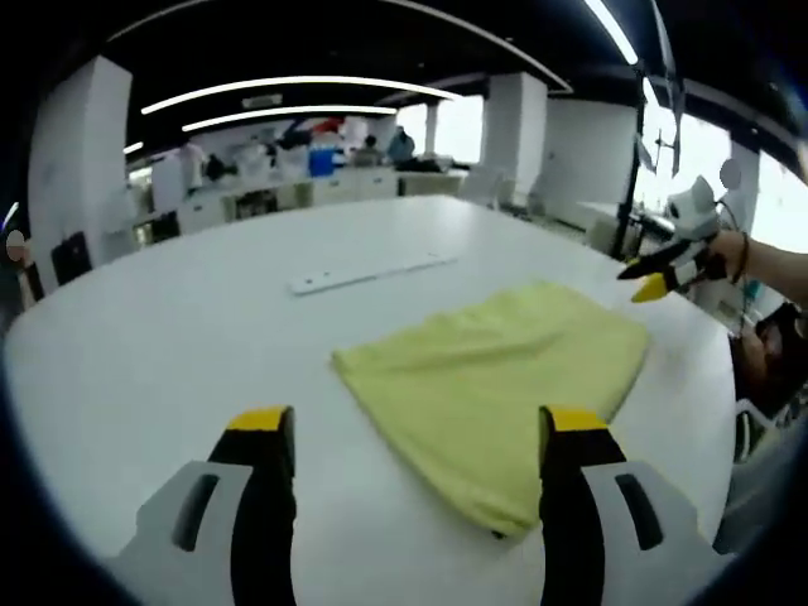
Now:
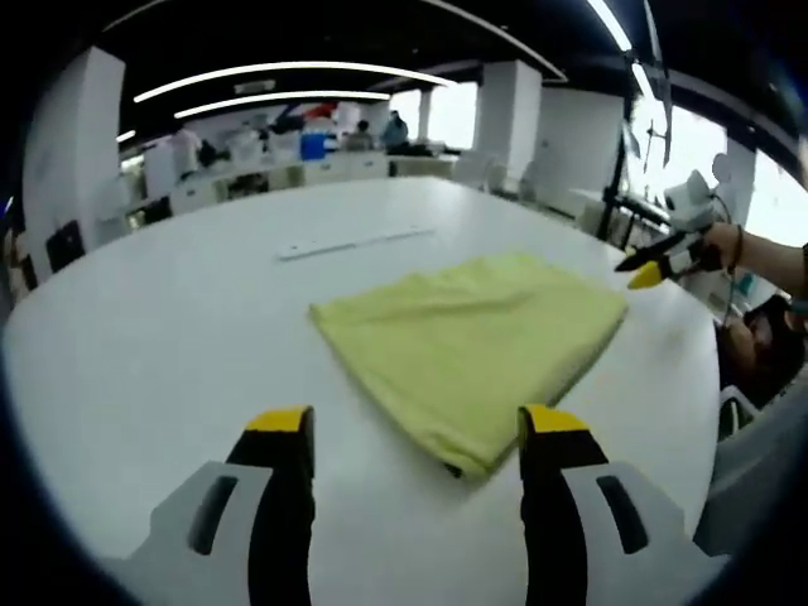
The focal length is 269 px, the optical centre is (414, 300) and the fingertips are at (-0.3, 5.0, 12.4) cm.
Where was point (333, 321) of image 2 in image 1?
[359, 371]
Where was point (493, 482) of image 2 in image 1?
[528, 539]
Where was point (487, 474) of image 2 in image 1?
[525, 531]
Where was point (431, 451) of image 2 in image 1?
[473, 518]
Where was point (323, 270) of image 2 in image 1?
[342, 308]
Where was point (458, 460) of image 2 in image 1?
[502, 526]
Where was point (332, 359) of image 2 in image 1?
[360, 414]
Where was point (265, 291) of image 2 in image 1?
[280, 331]
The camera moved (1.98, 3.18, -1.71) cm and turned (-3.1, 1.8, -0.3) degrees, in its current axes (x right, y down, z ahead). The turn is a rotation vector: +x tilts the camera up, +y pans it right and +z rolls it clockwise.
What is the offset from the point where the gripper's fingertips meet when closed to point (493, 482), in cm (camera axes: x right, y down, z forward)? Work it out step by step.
Match in image 1: (528, 539)
Lens distortion: too large to triangulate
Depth ≈ 13.4 cm
Right of the camera ≈ 4.9 cm
Down from the camera ≈ 11.4 cm
Offset = (right, down, depth) - fingertips = (4.9, 11.4, 13.4) - (-0.3, 5.0, 12.4) = (5.2, 6.4, 1.0) cm
Between the fingers? no
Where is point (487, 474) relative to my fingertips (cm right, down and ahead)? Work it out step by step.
Match in image 1: (525, 531)
Lens distortion: too large to triangulate
Depth ≈ 14.0 cm
Right of the camera ≈ 4.6 cm
Down from the camera ≈ 11.0 cm
Offset = (right, down, depth) - fingertips = (4.6, 11.0, 14.0) - (-0.3, 5.0, 12.4) = (4.9, 6.0, 1.6) cm
Between the fingers? no
